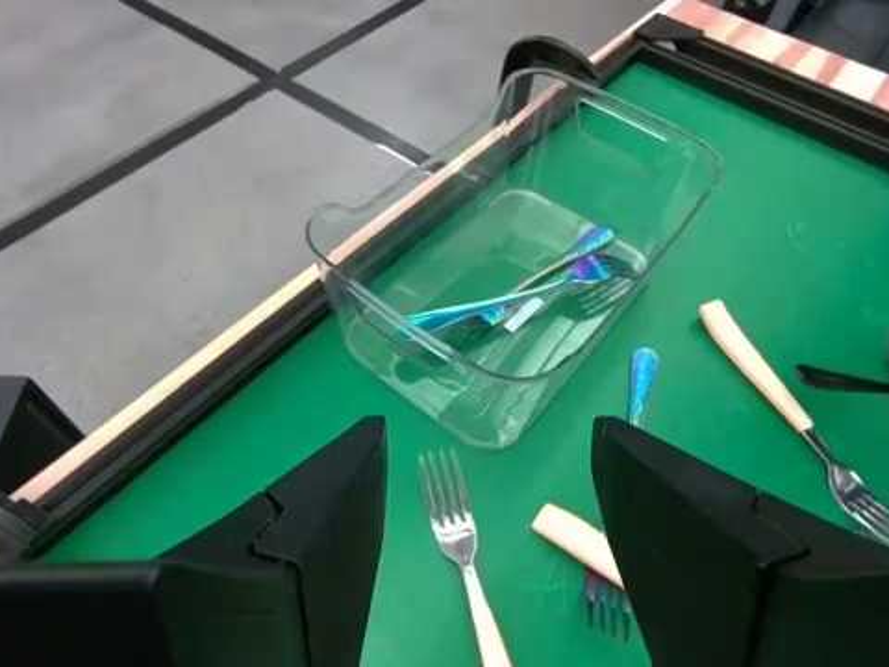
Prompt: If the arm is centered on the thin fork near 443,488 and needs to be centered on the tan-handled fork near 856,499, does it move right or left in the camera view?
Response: right

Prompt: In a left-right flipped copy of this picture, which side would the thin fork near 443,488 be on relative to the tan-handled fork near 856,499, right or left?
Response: right

